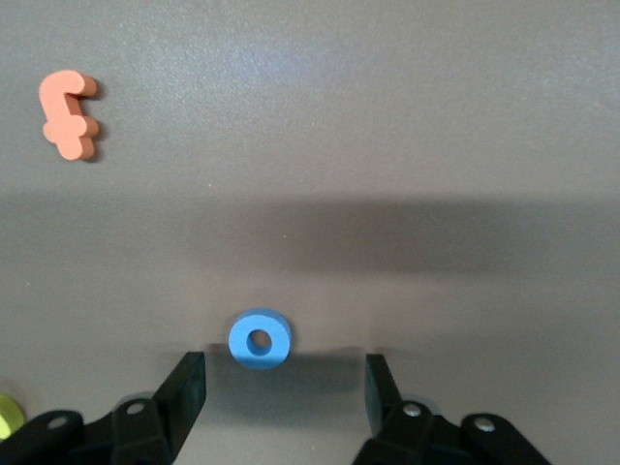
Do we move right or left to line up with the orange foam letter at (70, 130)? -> left
